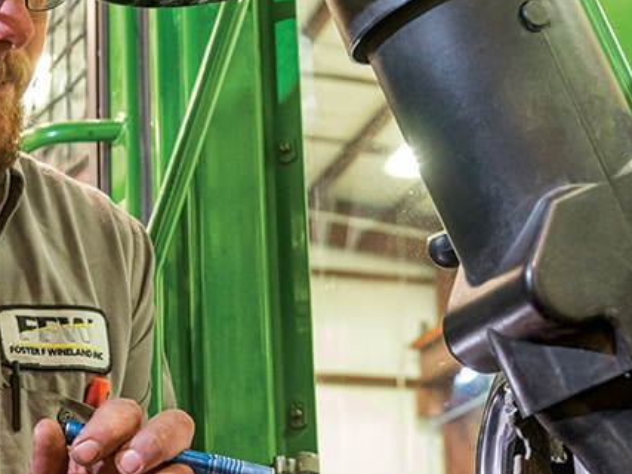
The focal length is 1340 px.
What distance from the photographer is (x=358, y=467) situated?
7.37 ft

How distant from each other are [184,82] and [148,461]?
0.82m

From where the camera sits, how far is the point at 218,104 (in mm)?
1865

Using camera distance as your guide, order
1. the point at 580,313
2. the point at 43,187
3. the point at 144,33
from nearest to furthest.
1. the point at 580,313
2. the point at 43,187
3. the point at 144,33

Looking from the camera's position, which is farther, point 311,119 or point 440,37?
point 311,119

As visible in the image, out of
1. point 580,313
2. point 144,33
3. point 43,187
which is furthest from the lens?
point 144,33

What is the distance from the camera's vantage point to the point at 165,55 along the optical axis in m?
2.06

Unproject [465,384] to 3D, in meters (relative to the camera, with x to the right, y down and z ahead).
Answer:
(0.22, 0.21, 1.96)

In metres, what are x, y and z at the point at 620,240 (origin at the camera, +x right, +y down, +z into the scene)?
(0.18, 0.00, 0.79)

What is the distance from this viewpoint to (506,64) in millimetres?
823

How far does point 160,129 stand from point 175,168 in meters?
0.20

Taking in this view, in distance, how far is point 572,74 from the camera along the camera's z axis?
832 millimetres

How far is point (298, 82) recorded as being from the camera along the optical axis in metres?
1.90

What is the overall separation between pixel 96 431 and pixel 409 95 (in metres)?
0.58

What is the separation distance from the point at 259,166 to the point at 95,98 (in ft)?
1.83

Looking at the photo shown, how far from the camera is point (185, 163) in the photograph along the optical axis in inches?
72.8

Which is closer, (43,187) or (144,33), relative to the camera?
(43,187)

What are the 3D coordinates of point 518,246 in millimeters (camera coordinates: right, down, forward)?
(118, 6, 791)

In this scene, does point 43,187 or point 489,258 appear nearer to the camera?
point 489,258

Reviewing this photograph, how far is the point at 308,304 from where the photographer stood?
1.84m

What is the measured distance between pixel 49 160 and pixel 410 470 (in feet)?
3.38

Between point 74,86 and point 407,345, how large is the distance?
32.0 inches

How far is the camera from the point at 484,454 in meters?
1.18
